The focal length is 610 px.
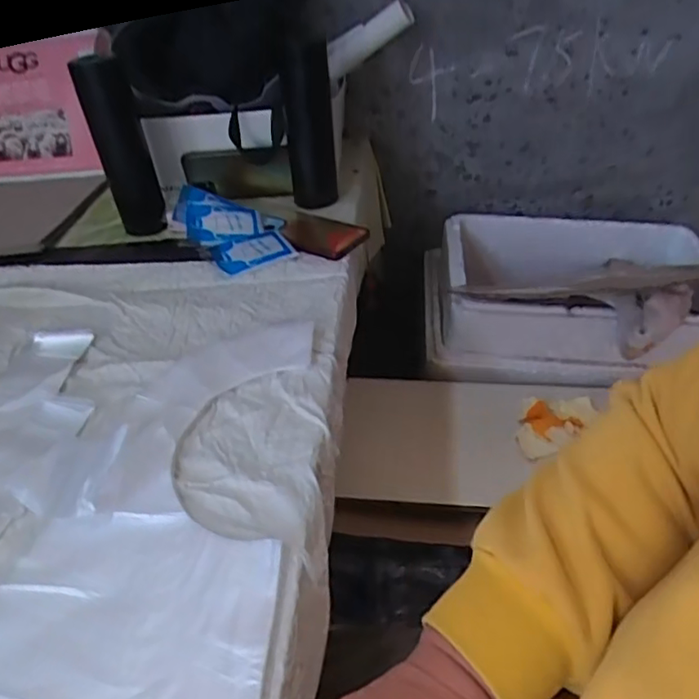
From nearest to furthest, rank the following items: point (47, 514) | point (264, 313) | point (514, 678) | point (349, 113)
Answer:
point (514, 678) < point (47, 514) < point (264, 313) < point (349, 113)

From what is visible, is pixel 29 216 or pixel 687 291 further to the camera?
pixel 29 216

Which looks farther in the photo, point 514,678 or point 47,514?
point 47,514

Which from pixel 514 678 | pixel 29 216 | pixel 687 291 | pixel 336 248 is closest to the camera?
pixel 514 678

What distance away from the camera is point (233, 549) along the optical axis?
43.2 centimetres

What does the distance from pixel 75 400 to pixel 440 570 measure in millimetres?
442

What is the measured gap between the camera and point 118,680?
14.59 inches

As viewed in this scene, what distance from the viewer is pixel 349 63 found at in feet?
3.00

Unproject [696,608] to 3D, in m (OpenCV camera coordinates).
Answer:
(0.111, 0.083, 0.196)

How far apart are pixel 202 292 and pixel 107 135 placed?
9.37 inches

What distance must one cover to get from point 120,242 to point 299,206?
241 millimetres

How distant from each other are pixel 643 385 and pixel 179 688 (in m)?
0.32

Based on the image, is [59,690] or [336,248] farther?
[336,248]

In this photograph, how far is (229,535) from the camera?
0.45m

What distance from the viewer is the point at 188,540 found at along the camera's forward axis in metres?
0.44

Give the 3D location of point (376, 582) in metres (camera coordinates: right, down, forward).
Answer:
(0.032, 0.281, 0.739)

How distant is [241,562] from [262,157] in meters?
0.56

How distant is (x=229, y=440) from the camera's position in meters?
0.52

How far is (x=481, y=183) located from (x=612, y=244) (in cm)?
24.5

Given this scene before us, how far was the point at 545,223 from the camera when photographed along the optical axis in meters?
1.01

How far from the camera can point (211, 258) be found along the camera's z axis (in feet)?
2.34

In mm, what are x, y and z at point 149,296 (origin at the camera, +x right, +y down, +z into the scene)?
(-224, -59, 688)

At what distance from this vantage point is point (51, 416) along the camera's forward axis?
54.7cm
